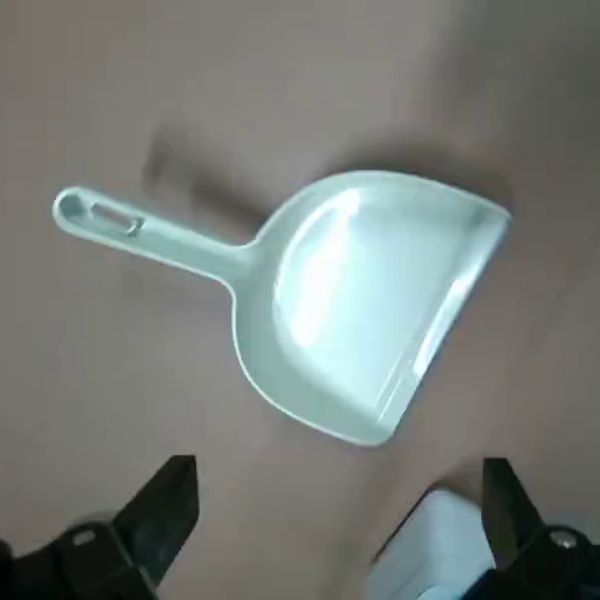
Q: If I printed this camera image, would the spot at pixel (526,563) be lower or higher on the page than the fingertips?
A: Lower
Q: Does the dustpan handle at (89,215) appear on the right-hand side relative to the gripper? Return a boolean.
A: False
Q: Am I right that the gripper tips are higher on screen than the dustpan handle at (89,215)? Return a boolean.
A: False
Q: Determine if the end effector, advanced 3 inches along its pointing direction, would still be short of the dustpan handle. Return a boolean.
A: True
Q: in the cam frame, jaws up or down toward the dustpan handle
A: Up
